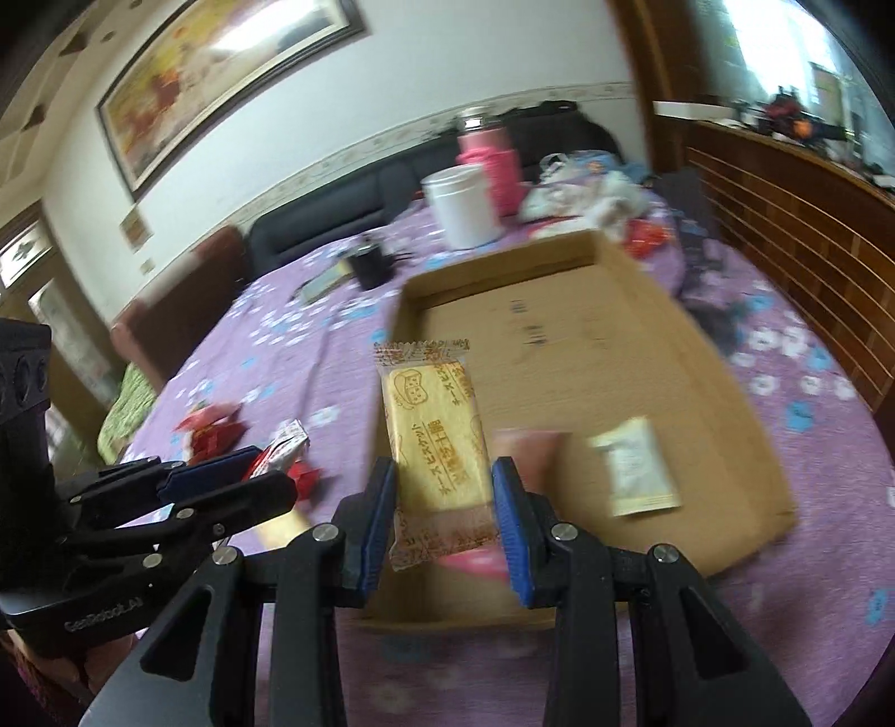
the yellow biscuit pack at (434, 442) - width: 3.5 centimeters
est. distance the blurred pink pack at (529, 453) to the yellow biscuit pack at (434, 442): 7.1 centimeters
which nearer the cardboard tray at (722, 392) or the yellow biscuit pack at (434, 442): the yellow biscuit pack
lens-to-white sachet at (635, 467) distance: 14.7 centimeters
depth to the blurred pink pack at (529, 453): 17.5 centimeters
